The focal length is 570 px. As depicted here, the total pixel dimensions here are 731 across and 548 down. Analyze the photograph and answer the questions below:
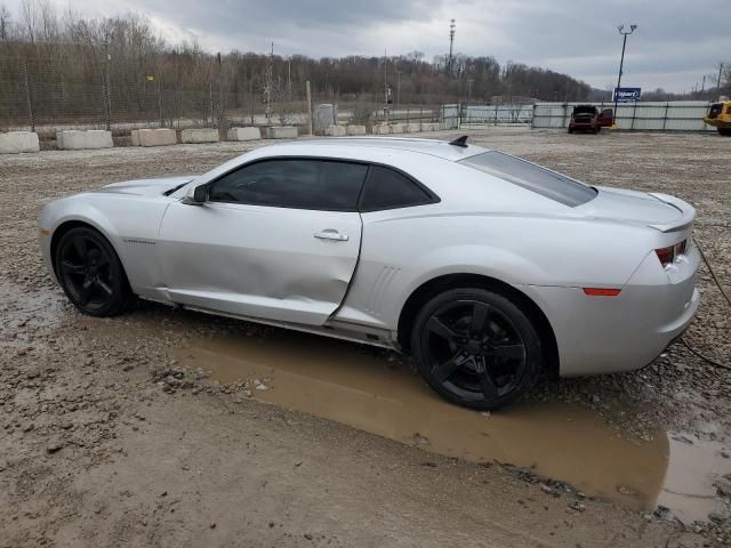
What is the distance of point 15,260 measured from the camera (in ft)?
20.0

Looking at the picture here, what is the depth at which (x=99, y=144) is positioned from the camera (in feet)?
70.9

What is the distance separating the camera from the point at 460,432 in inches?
121

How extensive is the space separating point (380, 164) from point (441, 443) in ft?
5.49

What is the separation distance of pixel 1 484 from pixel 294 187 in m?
2.24

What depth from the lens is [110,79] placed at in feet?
83.1

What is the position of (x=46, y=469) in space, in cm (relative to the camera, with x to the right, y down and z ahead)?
(-151, 93, 268)

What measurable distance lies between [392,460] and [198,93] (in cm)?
2961

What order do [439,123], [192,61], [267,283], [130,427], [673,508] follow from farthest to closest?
1. [439,123]
2. [192,61]
3. [267,283]
4. [130,427]
5. [673,508]

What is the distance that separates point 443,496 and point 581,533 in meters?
0.59

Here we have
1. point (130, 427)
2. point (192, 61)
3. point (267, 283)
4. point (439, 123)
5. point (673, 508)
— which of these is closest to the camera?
point (673, 508)

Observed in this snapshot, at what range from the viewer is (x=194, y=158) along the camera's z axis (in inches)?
696

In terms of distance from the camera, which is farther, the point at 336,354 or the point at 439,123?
the point at 439,123

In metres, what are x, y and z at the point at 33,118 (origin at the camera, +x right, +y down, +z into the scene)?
(-12.69, -5.96, 21.62)

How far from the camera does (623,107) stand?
45219 millimetres

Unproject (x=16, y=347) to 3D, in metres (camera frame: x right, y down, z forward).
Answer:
(-2.46, 0.52, 3.98)

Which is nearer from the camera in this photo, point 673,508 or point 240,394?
point 673,508

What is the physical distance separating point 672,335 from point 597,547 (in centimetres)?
122

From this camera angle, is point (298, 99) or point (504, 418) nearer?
point (504, 418)

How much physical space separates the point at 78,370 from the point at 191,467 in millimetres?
1426

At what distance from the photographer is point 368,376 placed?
3.69 meters

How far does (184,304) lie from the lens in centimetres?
407

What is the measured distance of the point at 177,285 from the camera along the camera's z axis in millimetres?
4043
